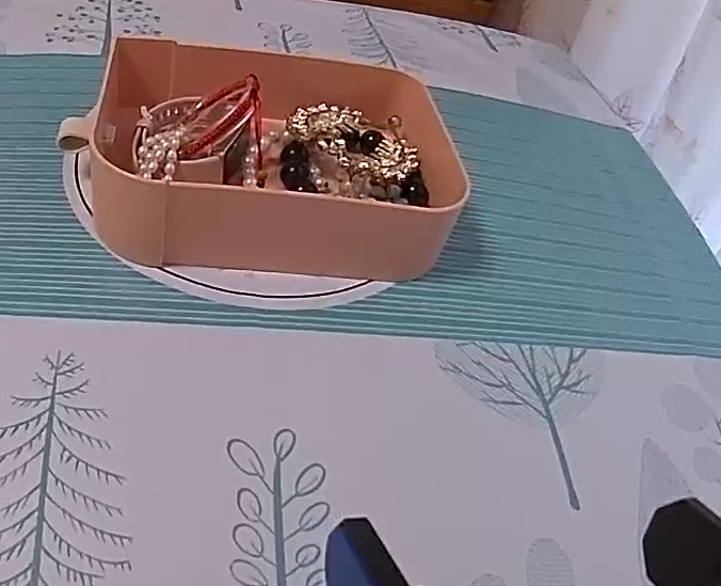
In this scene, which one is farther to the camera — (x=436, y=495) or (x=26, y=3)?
(x=26, y=3)

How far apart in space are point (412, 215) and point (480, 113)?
0.212m

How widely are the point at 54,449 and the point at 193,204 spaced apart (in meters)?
0.114

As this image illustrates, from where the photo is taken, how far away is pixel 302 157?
0.345 m

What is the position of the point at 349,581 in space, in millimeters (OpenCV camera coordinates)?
(0, 50, 108)

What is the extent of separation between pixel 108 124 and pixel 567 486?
269mm

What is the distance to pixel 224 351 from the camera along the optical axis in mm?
265

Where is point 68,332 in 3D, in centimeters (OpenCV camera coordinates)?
(-11.9, 1.6, 24.9)

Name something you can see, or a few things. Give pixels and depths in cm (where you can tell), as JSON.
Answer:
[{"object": "red bangle", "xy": [238, 112]}, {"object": "tree-print cloth", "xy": [60, 477], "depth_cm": 20.8}, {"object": "pearl string", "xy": [161, 156]}, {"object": "pink tray", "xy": [273, 231], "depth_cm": 28.1}]

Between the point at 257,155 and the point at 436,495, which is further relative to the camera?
the point at 257,155

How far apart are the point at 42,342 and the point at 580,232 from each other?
0.317 m

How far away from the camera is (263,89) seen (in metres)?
0.366

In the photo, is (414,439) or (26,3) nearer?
(414,439)

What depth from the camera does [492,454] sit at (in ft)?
0.882

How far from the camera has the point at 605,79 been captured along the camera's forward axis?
761 mm

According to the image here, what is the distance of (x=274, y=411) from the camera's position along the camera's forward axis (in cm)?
25.3

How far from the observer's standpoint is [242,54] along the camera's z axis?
13.70 inches

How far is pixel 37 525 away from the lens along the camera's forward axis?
7.62 inches
